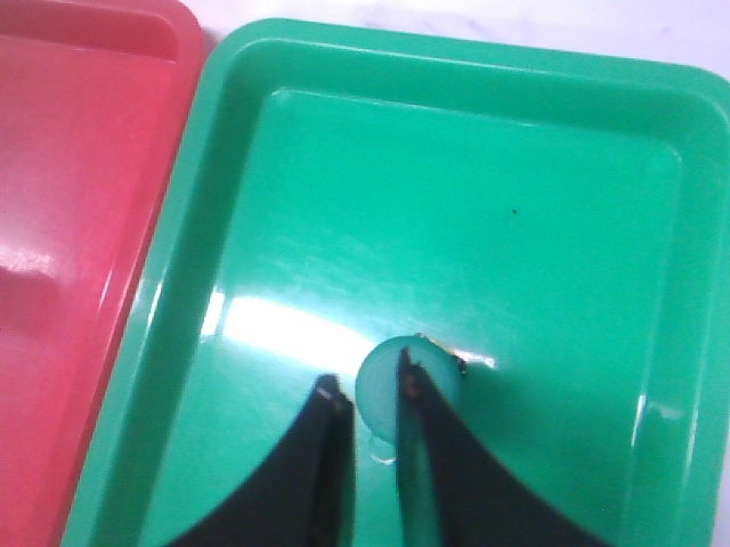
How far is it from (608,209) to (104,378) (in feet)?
0.816

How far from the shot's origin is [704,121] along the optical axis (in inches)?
9.75

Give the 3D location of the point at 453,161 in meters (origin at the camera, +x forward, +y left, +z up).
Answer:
(0.286, -0.047, 0.051)

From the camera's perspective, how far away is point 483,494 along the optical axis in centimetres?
7.1

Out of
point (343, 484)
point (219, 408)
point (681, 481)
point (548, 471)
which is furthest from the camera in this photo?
point (219, 408)

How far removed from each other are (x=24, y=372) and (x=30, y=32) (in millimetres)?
199

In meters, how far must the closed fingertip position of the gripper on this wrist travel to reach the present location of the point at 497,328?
0.162

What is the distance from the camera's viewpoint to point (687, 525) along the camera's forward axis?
0.703 feet

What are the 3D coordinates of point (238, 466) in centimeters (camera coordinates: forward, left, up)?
(27.0, 5.8, -9.9)

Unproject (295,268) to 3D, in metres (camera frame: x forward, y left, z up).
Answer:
(0.289, 0.034, -0.004)

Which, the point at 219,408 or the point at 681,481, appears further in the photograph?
the point at 219,408

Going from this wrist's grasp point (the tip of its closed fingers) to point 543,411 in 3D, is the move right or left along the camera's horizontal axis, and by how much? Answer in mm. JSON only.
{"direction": "right", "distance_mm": 79}

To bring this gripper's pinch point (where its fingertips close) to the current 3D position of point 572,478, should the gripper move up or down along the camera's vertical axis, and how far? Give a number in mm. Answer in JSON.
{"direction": "down", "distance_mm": 63}

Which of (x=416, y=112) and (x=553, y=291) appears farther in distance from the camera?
(x=416, y=112)

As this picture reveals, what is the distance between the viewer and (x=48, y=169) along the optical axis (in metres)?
0.324

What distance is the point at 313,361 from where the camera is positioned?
10.91 inches

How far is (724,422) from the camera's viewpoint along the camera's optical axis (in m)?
0.219

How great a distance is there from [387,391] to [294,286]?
104mm

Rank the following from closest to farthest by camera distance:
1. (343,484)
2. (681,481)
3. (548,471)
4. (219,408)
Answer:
(343,484), (681,481), (548,471), (219,408)

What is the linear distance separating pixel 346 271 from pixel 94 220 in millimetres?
145

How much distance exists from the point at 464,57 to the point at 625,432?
0.603 feet

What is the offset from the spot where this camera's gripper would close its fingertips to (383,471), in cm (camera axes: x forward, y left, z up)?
(14.5, -0.7, -6.6)

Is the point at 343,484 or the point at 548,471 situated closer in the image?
the point at 343,484

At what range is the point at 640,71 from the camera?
0.249 metres

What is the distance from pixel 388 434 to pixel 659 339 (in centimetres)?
13.8

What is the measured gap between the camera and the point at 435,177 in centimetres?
28.6

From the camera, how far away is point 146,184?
280mm
